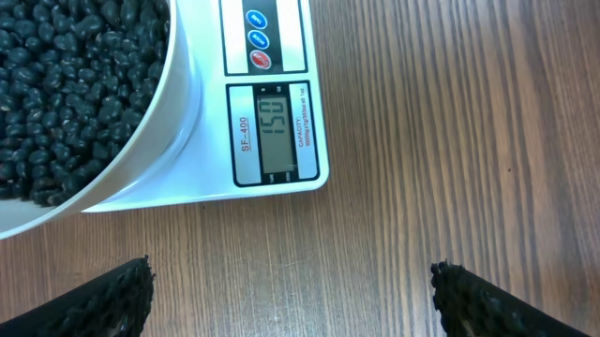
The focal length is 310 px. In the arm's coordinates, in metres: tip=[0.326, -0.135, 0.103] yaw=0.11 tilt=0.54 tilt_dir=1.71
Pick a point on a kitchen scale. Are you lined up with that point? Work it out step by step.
Kitchen scale: at (247, 151)
Spot straight below the gripper: (302, 231)
Offset right in the picture ≈ -0.036 m
Offset up in the picture ≈ 0.053 m
Picture right, in the arm's axes = (cos(yaw), sin(yaw)) = (cos(0.11), sin(0.11)) = (0.994, 0.110)
Picture up, in the arm's axes = (-sin(yaw), cos(yaw)) = (-0.110, 0.994)
Move = offset right × picture right + offset up × picture up = -0.036 × (0.994, 0.110) + 0.053 × (-0.110, 0.994) = (-0.042, 0.049) m
New position = tip + move = (0.326, -0.135) + (-0.042, 0.049) = (0.284, -0.086) m
Length of the move = √((-0.042)² + 0.049²) = 0.065 m
Lined up (within 0.02 m)? 0.065 ≥ 0.02, so no
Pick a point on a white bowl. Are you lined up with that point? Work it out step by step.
White bowl: at (134, 153)
Spot straight below the gripper: (302, 231)
Offset right in the picture ≈ -0.067 m
Offset up in the picture ≈ 0.042 m
Picture right, in the arm's axes = (cos(yaw), sin(yaw)) = (cos(0.11), sin(0.11)) = (0.994, 0.110)
Picture up, in the arm's axes = (-sin(yaw), cos(yaw)) = (-0.110, 0.994)
Move = offset right × picture right + offset up × picture up = -0.067 × (0.994, 0.110) + 0.042 × (-0.110, 0.994) = (-0.071, 0.034) m
New position = tip + move = (0.326, -0.135) + (-0.071, 0.034) = (0.255, -0.101) m
Length of the move = √((-0.071)² + 0.034²) = 0.079 m
Lined up (within 0.02 m)? 0.079 ≥ 0.02, so no
